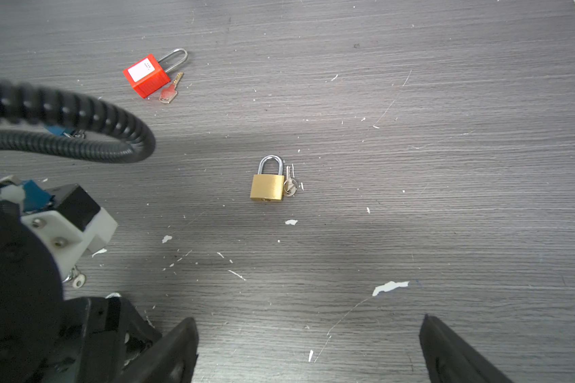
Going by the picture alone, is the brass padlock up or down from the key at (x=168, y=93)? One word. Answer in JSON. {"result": "down"}
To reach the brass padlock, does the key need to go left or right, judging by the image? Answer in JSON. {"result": "right"}
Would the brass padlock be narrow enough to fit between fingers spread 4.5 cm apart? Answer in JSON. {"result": true}
